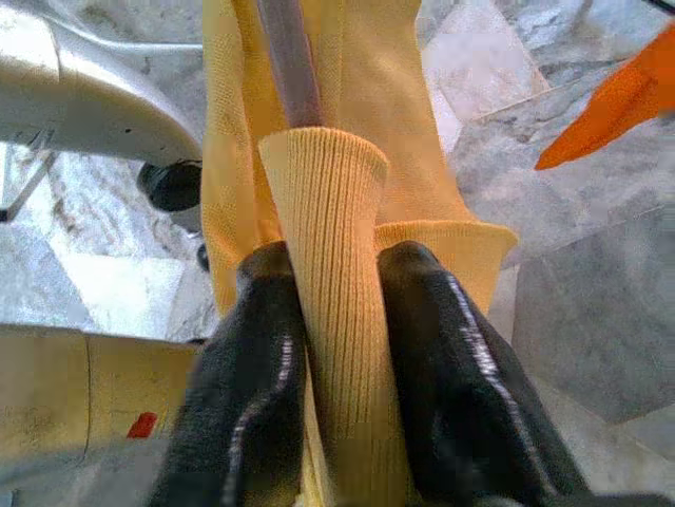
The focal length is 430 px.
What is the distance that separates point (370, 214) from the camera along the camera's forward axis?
0.074m

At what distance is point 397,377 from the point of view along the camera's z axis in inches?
2.61

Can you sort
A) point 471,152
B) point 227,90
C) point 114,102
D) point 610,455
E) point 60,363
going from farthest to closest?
point 471,152, point 610,455, point 114,102, point 60,363, point 227,90

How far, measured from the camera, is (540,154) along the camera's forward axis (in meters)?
0.828

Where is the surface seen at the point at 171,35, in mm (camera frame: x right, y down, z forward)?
(-396, -505, 1000)

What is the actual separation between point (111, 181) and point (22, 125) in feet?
2.223

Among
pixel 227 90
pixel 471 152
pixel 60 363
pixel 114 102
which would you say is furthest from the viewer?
pixel 471 152

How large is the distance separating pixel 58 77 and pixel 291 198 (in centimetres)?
32.7

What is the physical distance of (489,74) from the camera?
2.931ft

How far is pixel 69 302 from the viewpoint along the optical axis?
33.51 inches

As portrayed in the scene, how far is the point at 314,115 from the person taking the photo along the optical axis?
91 millimetres

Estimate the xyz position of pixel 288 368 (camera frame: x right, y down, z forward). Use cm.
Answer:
(-0.7, 1.6, 5.7)

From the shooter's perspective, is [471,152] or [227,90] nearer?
[227,90]

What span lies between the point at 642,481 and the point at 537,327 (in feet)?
0.899

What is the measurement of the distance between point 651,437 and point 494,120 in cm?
62.3

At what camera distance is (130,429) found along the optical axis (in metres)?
0.275

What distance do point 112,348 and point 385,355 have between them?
278 mm

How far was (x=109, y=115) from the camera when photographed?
1.153ft

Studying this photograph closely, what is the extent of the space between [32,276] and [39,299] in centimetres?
5.6

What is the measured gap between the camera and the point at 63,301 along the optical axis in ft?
2.800

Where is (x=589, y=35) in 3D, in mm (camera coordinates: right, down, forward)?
(532, -452, 897)

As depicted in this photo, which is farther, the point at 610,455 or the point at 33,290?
the point at 33,290

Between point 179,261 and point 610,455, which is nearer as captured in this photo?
point 610,455
